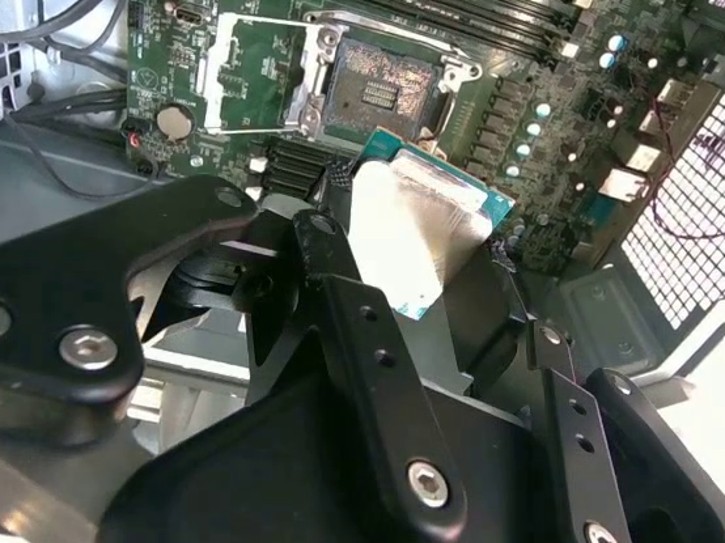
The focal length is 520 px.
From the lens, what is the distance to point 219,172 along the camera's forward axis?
1.096 feet

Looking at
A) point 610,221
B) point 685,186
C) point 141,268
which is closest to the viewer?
point 141,268

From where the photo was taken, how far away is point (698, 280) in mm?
244

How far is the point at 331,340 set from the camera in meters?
0.082

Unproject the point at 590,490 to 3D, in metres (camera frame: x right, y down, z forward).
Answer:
(0.033, 0.031, 0.074)

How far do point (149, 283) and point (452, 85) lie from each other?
24.7 centimetres

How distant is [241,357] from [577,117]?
0.232 m

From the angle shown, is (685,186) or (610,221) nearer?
(685,186)

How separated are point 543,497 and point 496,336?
54 mm

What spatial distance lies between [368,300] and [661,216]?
0.252 m

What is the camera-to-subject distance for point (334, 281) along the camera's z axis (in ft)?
0.299

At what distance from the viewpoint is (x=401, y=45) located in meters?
0.280

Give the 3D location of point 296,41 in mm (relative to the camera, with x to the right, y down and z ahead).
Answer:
(-36, -127, 282)

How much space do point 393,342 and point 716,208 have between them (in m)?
0.232

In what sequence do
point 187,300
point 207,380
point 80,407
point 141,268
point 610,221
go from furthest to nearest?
point 610,221
point 207,380
point 187,300
point 141,268
point 80,407

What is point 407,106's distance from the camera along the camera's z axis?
11.76 inches

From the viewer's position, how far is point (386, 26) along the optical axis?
27.4 centimetres

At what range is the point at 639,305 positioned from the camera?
27.9cm

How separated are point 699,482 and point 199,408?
0.376 m

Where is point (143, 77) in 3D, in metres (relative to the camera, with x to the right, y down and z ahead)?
(-0.127, -0.112, 0.298)

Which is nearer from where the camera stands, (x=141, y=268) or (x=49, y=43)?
(x=141, y=268)

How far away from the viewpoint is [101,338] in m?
0.063

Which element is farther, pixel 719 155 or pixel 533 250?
pixel 533 250
